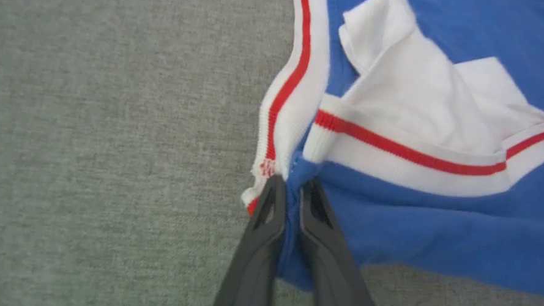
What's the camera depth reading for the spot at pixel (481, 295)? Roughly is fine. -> Approximately 131 millimeters.
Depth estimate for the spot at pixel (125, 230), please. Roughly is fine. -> Approximately 118 millimeters.
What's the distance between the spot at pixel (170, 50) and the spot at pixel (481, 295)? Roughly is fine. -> Approximately 184 millimeters.
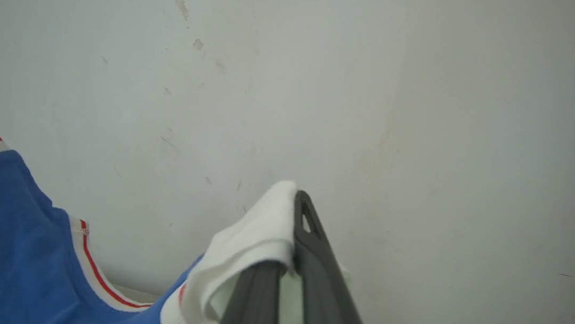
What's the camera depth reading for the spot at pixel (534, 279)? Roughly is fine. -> Approximately 482 millimeters.
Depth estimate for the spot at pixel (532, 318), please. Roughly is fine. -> Approximately 513 millimeters.
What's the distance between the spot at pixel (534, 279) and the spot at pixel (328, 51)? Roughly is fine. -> Approximately 588 millimeters.
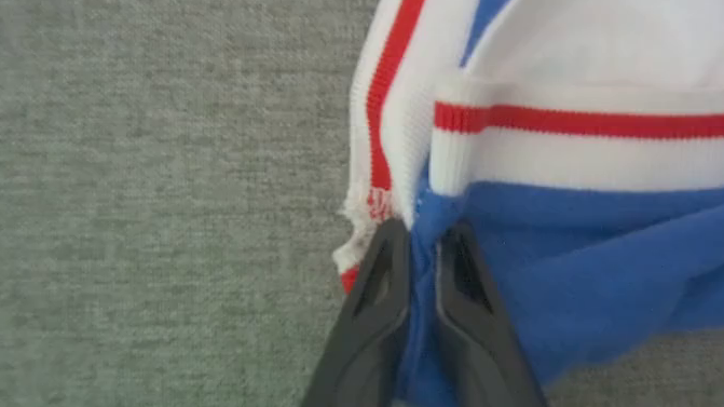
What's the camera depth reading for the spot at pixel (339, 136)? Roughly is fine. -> Approximately 105 millimeters.
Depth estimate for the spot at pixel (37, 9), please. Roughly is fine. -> Approximately 111 millimeters.
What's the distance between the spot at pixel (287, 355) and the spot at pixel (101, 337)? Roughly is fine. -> Approximately 32 millimeters.
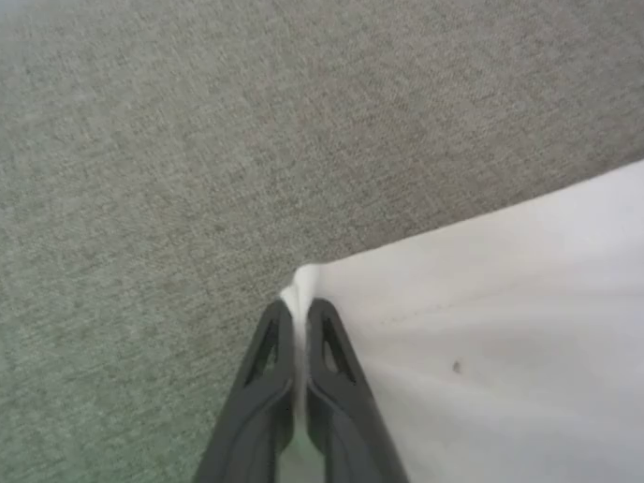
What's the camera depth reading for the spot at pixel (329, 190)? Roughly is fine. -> Approximately 125 millimeters.
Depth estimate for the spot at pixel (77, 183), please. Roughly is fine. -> Approximately 125 millimeters.
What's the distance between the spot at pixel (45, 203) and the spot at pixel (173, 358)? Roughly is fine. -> Approximately 56 millimeters.
